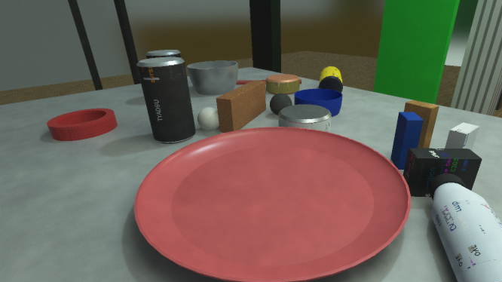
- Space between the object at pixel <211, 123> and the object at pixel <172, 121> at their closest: 0.6 centimeters
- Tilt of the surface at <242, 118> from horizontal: 90 deg
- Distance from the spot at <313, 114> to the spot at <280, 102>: 9.6 centimeters
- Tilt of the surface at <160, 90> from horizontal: 90 deg
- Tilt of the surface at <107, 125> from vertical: 0 deg
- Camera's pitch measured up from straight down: 66 deg
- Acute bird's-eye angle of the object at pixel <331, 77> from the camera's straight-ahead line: 16 deg
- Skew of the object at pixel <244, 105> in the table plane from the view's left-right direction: 64 deg
